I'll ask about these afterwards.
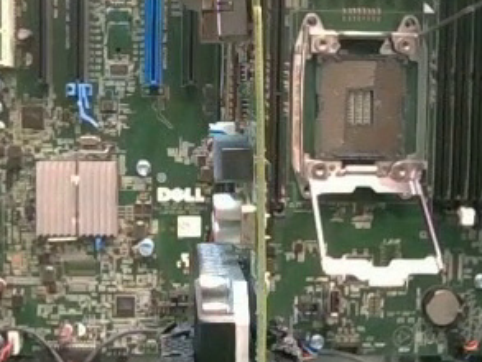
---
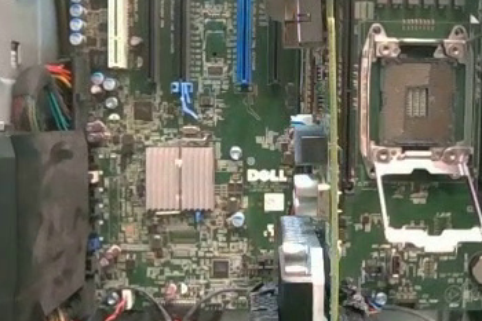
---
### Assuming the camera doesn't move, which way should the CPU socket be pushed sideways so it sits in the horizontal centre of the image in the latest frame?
Left

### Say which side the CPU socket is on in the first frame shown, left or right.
Right

